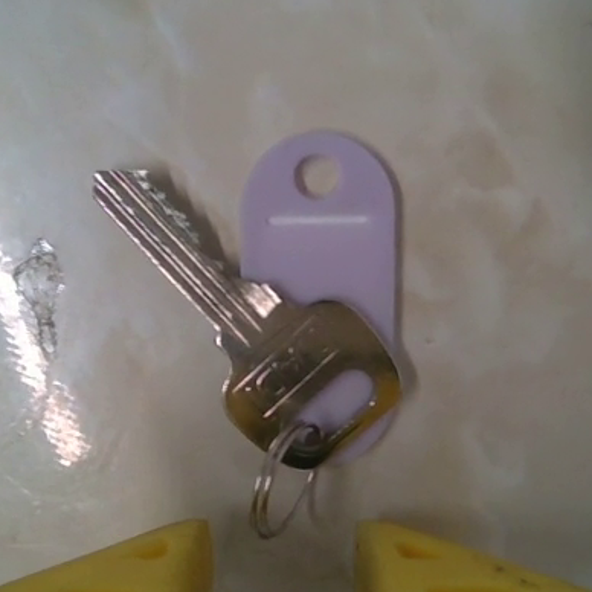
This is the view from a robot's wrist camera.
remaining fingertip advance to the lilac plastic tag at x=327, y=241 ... 0.6 inches
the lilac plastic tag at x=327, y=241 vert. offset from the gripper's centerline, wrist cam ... up 1.8 inches
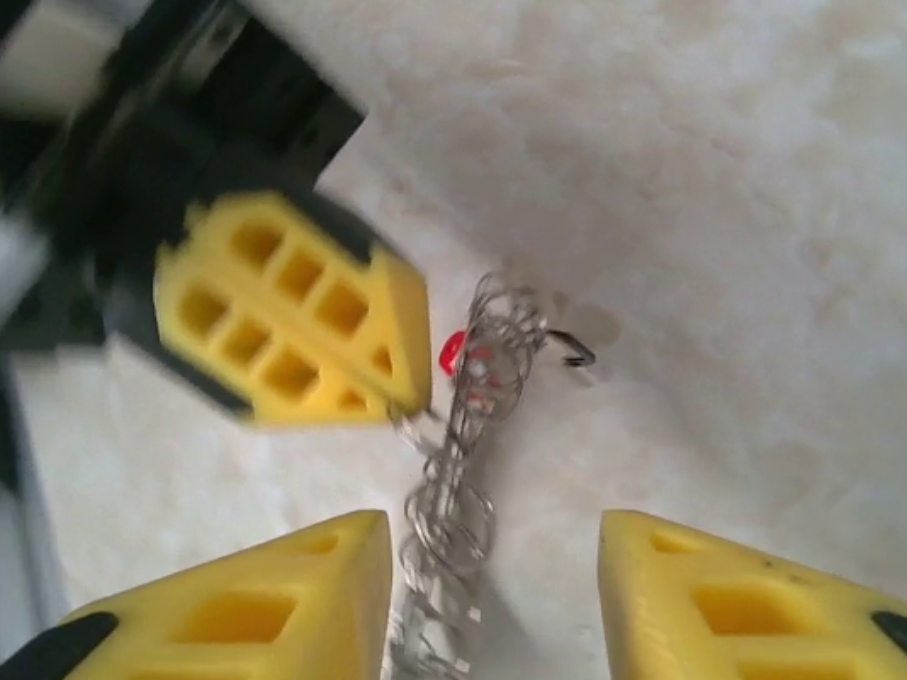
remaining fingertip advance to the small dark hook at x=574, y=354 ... 7.5 inches
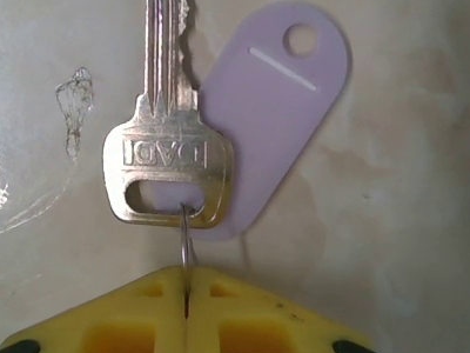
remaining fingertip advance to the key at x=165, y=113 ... 0.5 inches
